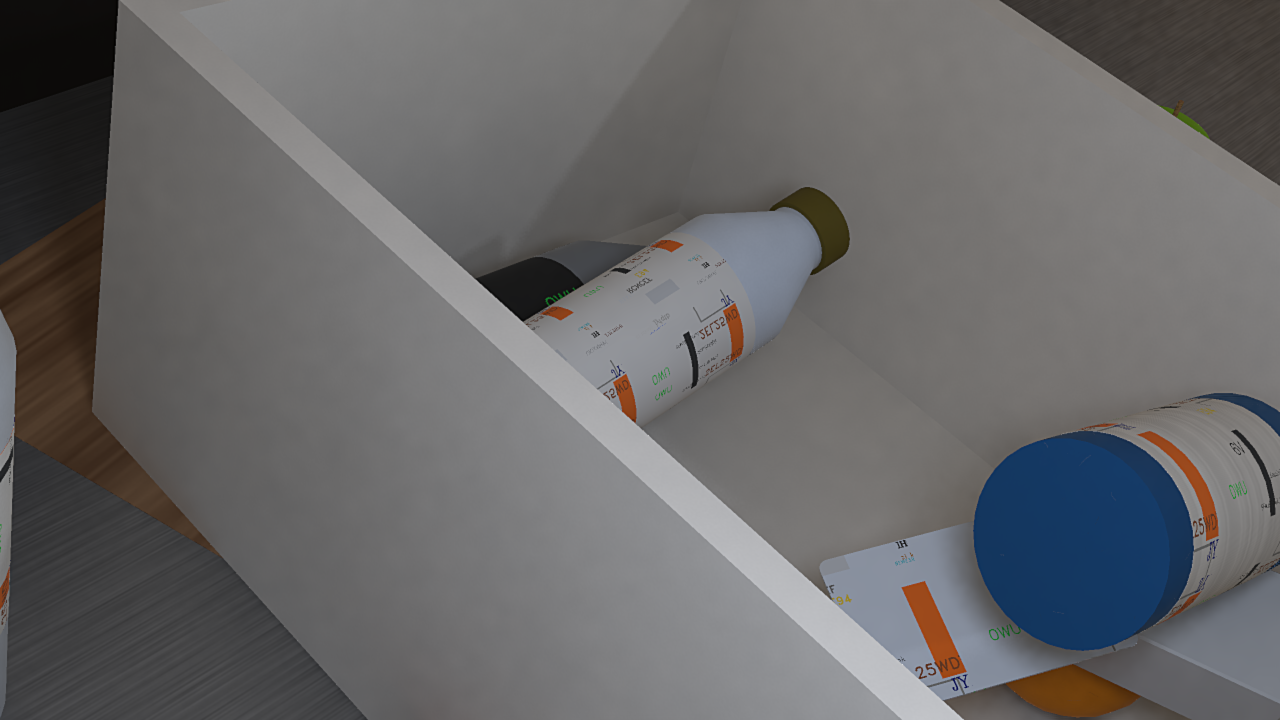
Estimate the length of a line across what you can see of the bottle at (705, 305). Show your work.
Real size ≈ 5.1 cm
Edges: (663, 236), (740, 361)
Size in the image = √((740 - 663)² + (361 - 236)²) = 147 px
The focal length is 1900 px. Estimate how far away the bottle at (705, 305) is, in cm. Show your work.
Distance = focal length · real size / size in the image = 1900 · 5.1 / 147 = 65.9 cm
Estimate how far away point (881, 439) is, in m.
0.77
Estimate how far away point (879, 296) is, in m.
0.78
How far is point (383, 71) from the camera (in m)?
0.66
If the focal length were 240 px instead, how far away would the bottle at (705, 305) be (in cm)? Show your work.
Distance = focal length · real size / size in the image = 240 · 5.1 / 147 = 8.3 cm
